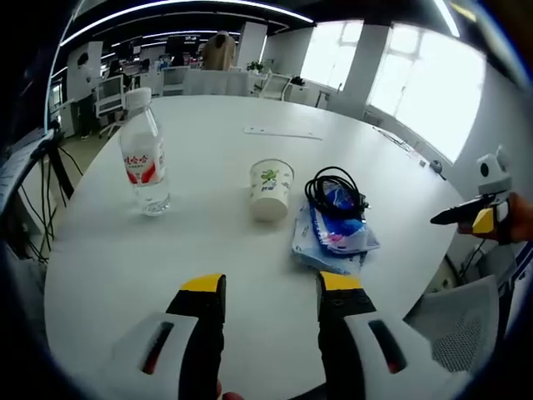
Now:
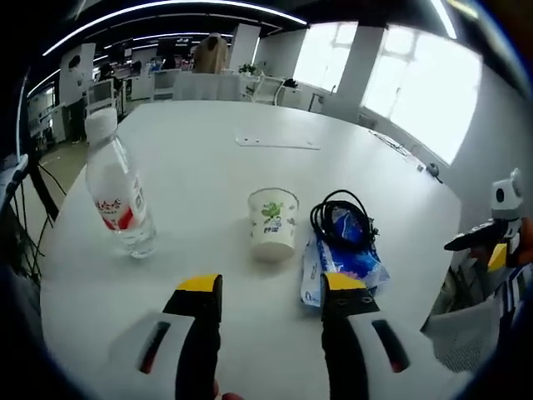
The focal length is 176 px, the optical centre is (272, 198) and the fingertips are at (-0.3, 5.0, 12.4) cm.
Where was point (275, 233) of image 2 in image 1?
[270, 191]
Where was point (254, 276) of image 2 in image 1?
[252, 233]
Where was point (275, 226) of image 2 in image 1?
[271, 185]
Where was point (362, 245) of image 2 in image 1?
[352, 213]
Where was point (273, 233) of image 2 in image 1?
[269, 191]
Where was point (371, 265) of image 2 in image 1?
[358, 227]
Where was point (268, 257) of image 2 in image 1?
[265, 217]
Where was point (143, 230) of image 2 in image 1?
[160, 188]
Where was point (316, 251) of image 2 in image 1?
[308, 215]
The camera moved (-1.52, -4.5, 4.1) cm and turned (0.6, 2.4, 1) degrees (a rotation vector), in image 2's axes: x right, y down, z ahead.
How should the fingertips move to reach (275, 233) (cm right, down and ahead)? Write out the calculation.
In image 1: (270, 191)
Lens distortion: small
Without the rotation = (270, 191) rotated by (-0.6, -2.4, -1) degrees = (263, 193)
Shift in y = 193 − 233 = -40 px
Pixels from centre = 193 − 198 = -5 px
Depth = (focal length × move down − pixels from centre × move ahead) / shift = (176 × (-4.5) − (-5) × 4.1) / (-40) = (-792 − (-20.5)) / (-40) = -771.5 / (-40) = 19.3 cm
Right of the camera = (x − centre x) × depth / focal length = (275 − 272) × 19.3 / 176 = 0.3 cm
Down from the camera = (y − centre y) × depth / focal length = (233 − 198) × 19.3 / 176 = 3.8 cm
Offset = (right, down, depth) − fingertips = (0.3, 3.8, 19.3) − (-0.3, 5.0, 12.4) = (0.6, -1.2, 6.9) cm
Between the fingers? no
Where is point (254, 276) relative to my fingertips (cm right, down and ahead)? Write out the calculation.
In image 1: (252, 233)
Lens distortion: too large to triangulate
Depth ≈ 20.1 cm
Right of the camera ≈ -2.2 cm
Down from the camera ≈ 9.6 cm
Offset = (right, down, depth) − fingertips = (-2.2, 9.6, 20.1) − (-0.3, 5.0, 12.4) = (-1.9, 4.6, 7.7) cm
Between the fingers? no
